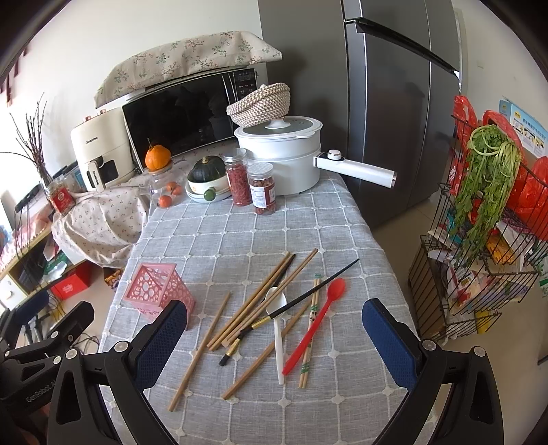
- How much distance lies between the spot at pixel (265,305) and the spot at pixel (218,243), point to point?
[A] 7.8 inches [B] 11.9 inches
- [A]
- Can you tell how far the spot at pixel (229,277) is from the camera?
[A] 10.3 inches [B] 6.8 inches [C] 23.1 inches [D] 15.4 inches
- [D]
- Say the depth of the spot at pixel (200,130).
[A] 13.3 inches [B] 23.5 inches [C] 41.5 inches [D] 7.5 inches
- [B]
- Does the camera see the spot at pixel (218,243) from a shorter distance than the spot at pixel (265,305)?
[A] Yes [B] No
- [B]
